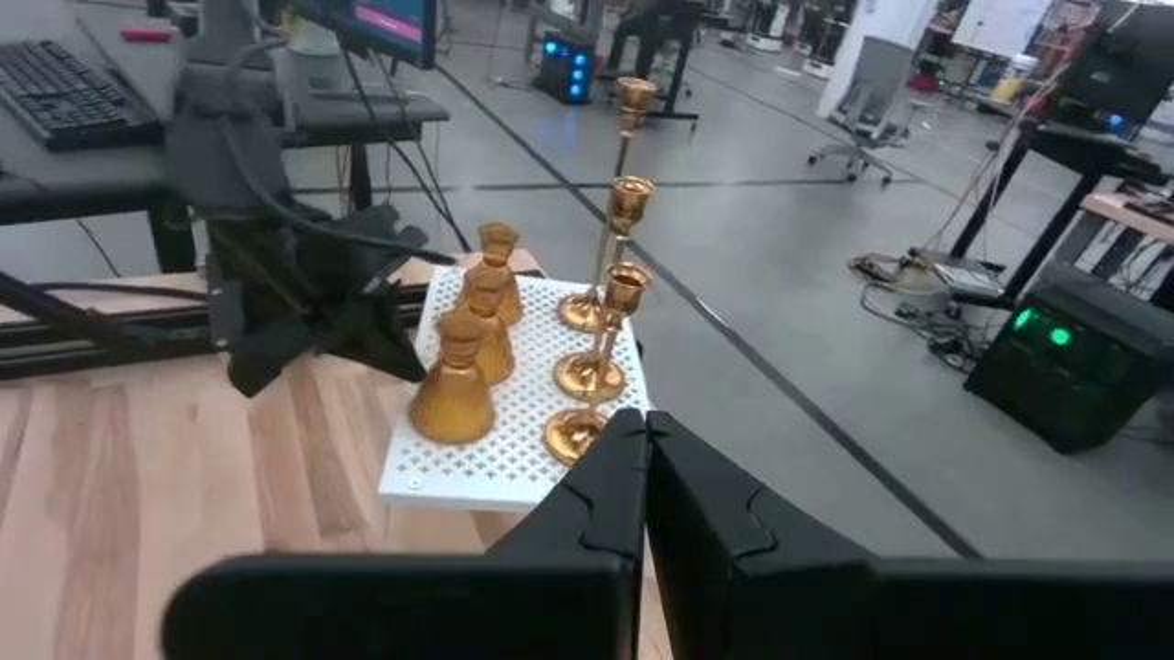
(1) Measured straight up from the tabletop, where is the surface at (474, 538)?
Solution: Its height is 0.0 cm.
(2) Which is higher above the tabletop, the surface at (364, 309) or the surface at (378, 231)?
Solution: It's the surface at (378, 231).
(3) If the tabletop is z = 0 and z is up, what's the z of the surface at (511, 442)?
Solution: Its height is 13.9 cm.
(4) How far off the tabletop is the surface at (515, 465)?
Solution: It's 13.9 cm up.
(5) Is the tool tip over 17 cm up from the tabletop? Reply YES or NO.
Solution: YES
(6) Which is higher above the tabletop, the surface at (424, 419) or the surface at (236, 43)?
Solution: The surface at (236, 43) is higher.
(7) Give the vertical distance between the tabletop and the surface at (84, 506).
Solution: Its height is 0.0 cm.
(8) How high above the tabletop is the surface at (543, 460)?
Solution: Its height is 14.0 cm.
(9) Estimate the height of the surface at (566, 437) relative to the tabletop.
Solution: It's 14.9 cm up.
